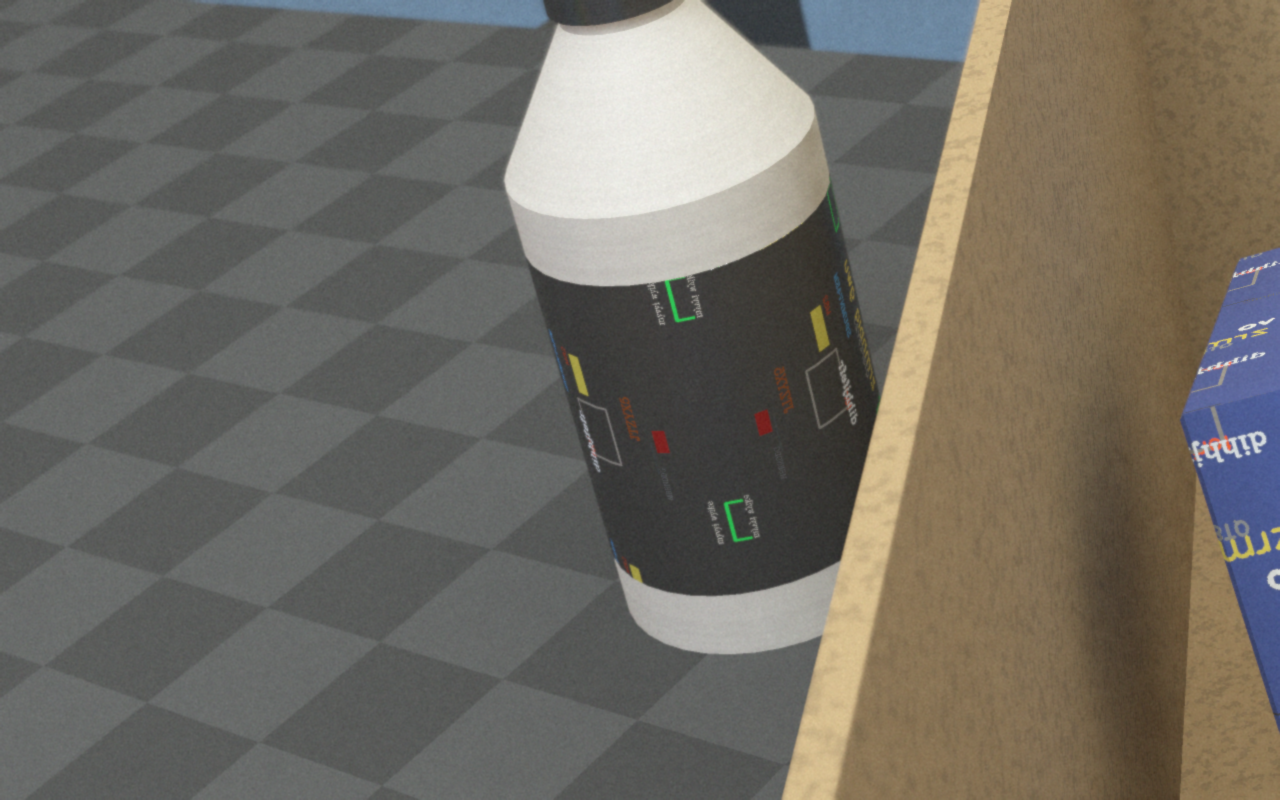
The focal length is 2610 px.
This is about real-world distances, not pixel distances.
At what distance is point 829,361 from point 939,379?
23.7 cm

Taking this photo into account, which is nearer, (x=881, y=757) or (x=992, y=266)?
(x=881, y=757)

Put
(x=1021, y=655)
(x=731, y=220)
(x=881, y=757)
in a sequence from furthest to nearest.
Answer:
(x=731, y=220) > (x=1021, y=655) > (x=881, y=757)

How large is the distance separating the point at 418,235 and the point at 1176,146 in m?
0.29

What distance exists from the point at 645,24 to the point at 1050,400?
0.16 m

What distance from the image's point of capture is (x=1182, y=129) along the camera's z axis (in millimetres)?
553

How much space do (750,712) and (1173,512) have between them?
0.308 feet

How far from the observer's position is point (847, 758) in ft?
0.76

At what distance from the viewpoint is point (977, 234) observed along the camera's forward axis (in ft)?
1.06

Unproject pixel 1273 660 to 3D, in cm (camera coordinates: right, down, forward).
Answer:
(8.7, 3.6, 36.0)

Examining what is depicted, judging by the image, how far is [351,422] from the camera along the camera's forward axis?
0.68 meters

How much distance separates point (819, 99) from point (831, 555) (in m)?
0.28

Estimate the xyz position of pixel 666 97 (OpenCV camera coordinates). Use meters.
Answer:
(0.005, -0.058, 0.500)

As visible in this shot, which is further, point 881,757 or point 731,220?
point 731,220

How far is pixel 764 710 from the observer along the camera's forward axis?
0.53 m

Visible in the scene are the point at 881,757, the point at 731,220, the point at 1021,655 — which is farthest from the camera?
the point at 731,220

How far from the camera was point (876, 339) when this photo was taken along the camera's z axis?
2.143 ft

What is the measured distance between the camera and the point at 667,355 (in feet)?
1.69

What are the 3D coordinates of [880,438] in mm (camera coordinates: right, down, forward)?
(25, 4, 275)

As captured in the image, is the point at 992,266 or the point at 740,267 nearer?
the point at 992,266

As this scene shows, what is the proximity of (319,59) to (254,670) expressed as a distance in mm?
390

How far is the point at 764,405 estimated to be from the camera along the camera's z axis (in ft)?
1.71

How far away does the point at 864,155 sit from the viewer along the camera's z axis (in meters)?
0.75
